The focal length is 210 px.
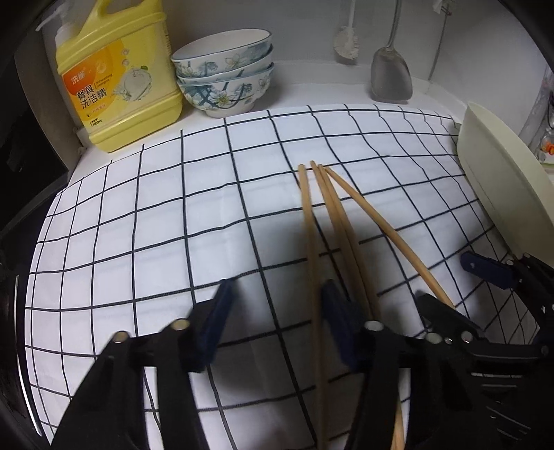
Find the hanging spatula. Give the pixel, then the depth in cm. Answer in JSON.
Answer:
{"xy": [391, 73], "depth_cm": 22.4}

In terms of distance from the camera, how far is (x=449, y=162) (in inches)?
7.86

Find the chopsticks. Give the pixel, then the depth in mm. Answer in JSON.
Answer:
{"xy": [313, 242], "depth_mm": 140}

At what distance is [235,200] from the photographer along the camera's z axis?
0.16 m

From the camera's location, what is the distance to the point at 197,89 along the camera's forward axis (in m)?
0.18

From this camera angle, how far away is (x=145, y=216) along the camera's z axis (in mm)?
152

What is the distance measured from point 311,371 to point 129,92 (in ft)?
1.00

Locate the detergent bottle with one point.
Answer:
(117, 76)

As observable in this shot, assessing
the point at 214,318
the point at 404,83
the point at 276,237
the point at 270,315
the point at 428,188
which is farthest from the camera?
the point at 404,83

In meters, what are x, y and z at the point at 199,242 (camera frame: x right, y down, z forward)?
(-0.054, 0.007, 0.142)

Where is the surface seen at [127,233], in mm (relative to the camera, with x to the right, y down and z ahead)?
(-123, 2, 144)

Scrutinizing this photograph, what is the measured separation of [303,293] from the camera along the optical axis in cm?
12.3

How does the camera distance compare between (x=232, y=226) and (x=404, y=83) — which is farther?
(x=404, y=83)

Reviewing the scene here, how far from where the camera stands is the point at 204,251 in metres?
0.14

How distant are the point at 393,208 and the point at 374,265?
0.06 m

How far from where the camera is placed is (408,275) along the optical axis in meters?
0.13

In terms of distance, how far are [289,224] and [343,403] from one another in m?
0.12

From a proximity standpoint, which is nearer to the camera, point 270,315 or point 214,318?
point 214,318

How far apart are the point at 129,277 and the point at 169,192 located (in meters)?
0.08

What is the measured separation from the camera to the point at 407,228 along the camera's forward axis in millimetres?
148
